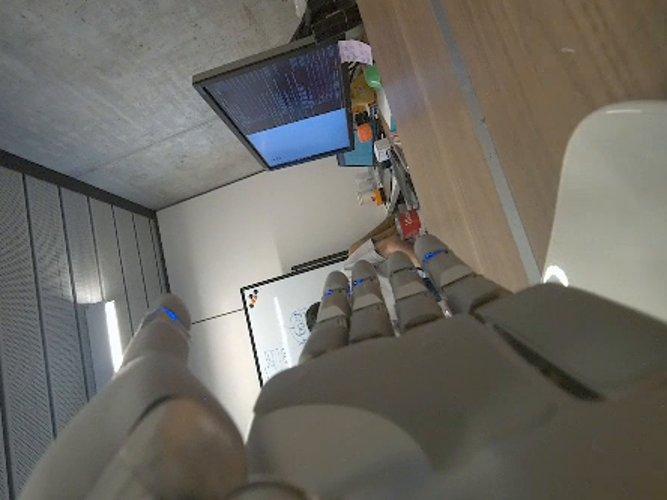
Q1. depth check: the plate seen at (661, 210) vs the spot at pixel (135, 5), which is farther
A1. the spot at pixel (135, 5)

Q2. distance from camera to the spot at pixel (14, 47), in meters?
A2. around 0.954 meters

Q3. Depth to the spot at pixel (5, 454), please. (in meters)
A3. around 1.044 meters

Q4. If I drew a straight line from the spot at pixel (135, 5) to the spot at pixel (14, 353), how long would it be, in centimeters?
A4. around 131.4 centimeters

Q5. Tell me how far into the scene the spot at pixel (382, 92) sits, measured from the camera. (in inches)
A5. around 44.6 inches

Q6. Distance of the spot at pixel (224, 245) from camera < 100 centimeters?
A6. no

